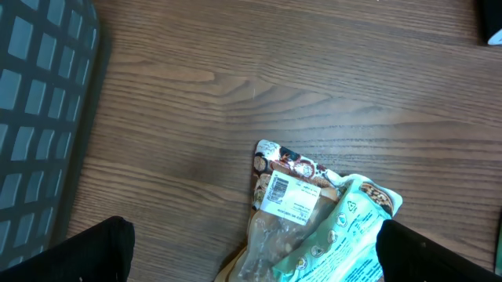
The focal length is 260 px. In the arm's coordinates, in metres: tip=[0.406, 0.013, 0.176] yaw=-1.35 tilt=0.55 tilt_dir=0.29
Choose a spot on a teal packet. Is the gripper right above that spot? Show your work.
Teal packet: pixel (333, 257)
Going straight down, the gripper lands at: (257, 191)
Gap right in the image ≈ 0.068 m
Gap up in the image ≈ -0.054 m
Image right, in the arm's axes = (cos(yaw), sin(yaw)) = (cos(-1.35), sin(-1.35)) = (0.219, -0.976)
Image up, in the arm's axes = (-sin(yaw), cos(yaw)) = (0.976, 0.219)
Move = gap right × image right + gap up × image up = 0.068 × (0.219, -0.976) + (-0.054) × (0.976, 0.219) = (-0.038, -0.078) m
Target = tip + move = (0.406, 0.013) + (-0.038, -0.078) = (0.368, -0.065) m
Distance to move = √((-0.038)² + (-0.078)²) = 0.087 m
Lined up (within 0.02 m)? 0.087 ≥ 0.02, so no
